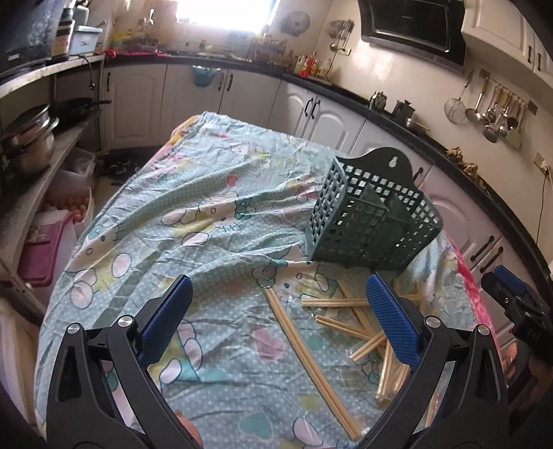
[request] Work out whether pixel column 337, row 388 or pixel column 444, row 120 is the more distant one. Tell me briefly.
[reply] Probably pixel column 444, row 120.
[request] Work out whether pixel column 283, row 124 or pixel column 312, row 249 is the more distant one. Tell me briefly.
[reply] Probably pixel column 283, row 124.
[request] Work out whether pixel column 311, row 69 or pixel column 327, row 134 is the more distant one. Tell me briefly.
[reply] Probably pixel column 311, row 69.
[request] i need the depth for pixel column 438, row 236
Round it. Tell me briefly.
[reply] Close to 44 cm.
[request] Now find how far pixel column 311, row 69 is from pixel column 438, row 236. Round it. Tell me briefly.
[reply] About 169 cm apart.
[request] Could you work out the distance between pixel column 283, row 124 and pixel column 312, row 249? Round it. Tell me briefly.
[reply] Roughly 135 cm.
